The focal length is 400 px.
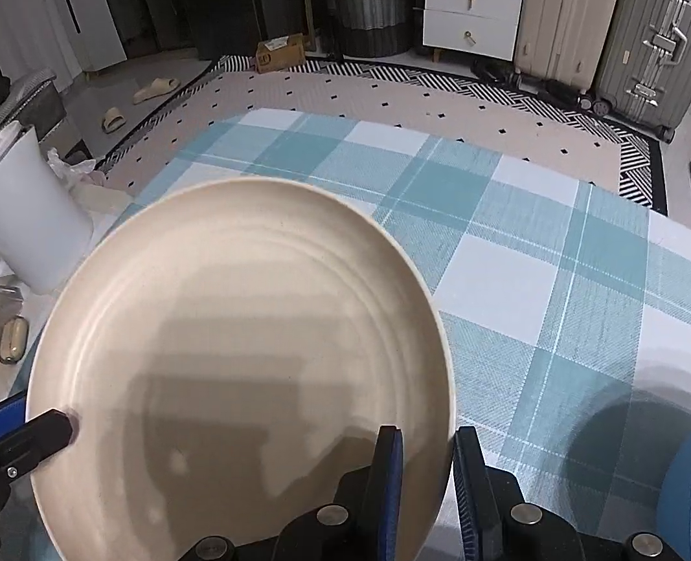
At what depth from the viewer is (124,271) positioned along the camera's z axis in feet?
0.592

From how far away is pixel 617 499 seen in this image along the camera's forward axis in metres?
0.153

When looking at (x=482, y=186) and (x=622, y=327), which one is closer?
(x=622, y=327)

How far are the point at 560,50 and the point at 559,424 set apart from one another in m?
1.333

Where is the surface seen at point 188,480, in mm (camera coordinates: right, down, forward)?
(-70, 79, 141)

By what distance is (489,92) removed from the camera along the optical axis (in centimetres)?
119.6

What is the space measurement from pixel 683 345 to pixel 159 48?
265.8 cm

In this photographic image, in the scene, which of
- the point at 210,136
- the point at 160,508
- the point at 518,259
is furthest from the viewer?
the point at 210,136

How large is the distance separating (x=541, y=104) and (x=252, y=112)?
1.114m

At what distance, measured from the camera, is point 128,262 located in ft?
0.593

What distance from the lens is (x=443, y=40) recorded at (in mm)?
1246

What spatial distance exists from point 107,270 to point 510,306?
0.776 ft

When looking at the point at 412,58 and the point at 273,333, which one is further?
the point at 412,58

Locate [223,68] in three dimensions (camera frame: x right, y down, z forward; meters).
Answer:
(-0.603, -0.985, 1.590)

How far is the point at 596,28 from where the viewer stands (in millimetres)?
883

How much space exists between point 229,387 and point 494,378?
145mm

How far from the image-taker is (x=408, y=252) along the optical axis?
0.893 feet

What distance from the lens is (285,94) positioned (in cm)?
132.2

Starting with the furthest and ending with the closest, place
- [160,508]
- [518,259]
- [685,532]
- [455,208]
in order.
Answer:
[455,208]
[518,259]
[160,508]
[685,532]

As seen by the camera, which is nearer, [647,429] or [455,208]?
[647,429]

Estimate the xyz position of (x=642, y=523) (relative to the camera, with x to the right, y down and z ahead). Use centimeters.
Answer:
(16.0, 13.2, 14.0)

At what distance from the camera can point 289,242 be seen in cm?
17.0

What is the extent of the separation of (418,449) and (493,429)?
0.094m
